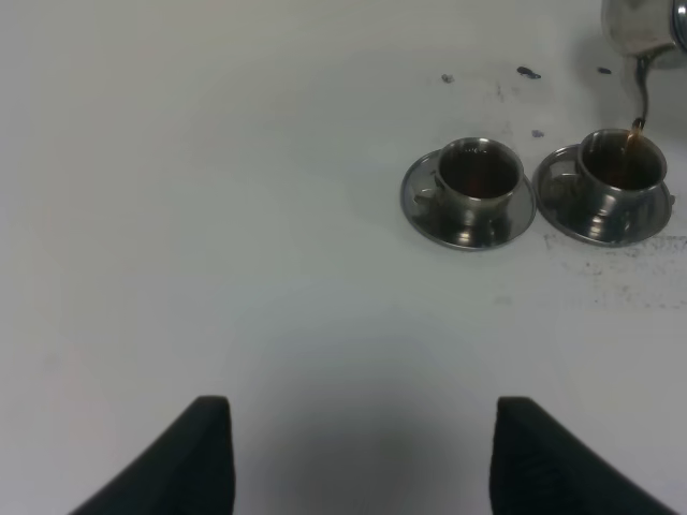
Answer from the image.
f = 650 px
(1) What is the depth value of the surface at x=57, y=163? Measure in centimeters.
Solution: 47.9 centimeters
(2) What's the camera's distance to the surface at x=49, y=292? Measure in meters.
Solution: 0.415 meters
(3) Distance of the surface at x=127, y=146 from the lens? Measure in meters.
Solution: 0.490 meters
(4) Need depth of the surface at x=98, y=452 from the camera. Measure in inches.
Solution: 14.1 inches
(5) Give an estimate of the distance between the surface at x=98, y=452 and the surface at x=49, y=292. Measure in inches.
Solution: 4.5 inches
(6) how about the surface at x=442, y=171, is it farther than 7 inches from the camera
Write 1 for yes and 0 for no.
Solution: 1
